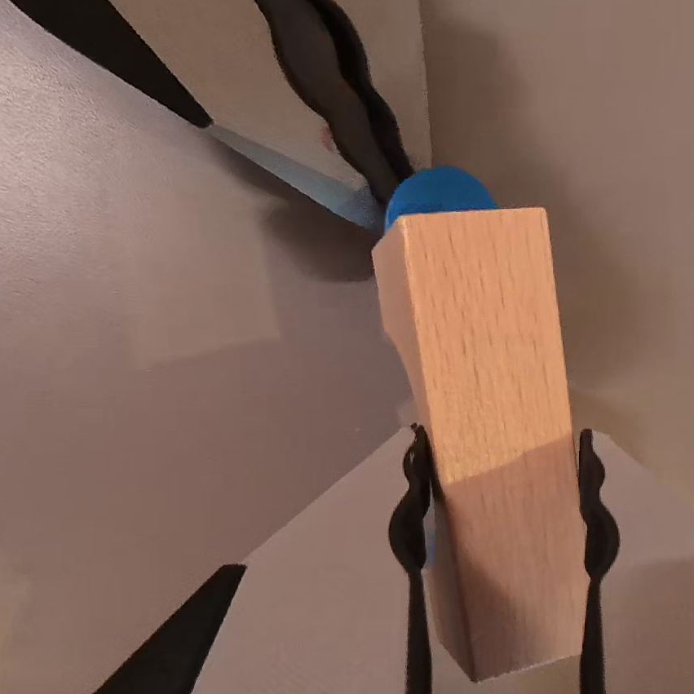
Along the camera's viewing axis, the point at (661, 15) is 9.3 inches out.
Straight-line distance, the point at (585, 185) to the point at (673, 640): 7.7 inches.
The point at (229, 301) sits 9.3 inches from the camera.
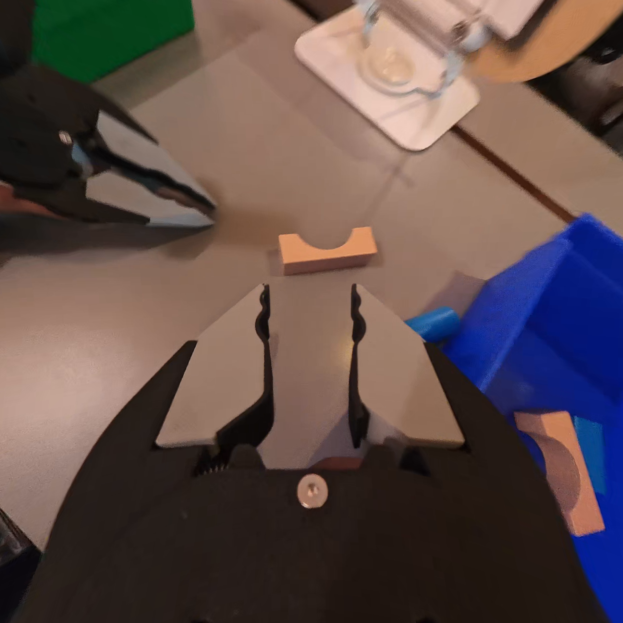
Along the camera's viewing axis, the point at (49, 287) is 9.0 inches out.
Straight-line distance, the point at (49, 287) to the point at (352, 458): 12.0 inches.
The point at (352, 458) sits 9.0 inches from the camera.
